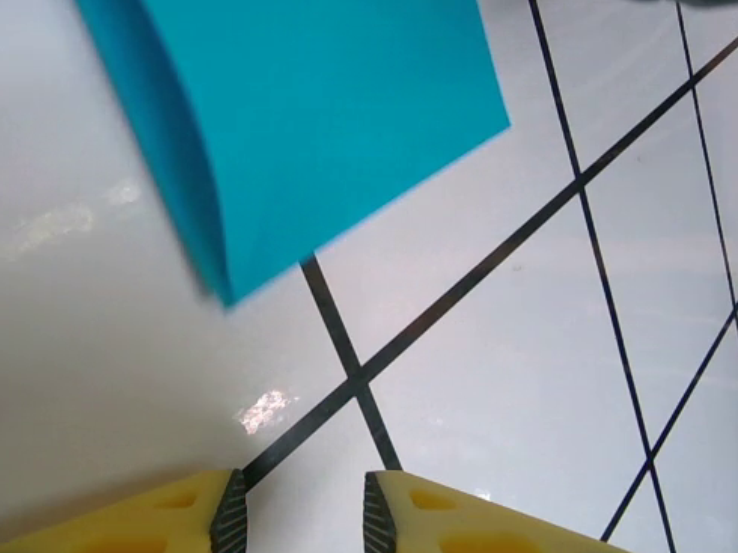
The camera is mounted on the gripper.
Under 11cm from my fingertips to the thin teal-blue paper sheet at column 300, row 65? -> yes
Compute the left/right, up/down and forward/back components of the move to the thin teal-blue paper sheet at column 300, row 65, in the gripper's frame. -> 0.1cm to the left; 6.0cm up; 4.2cm forward
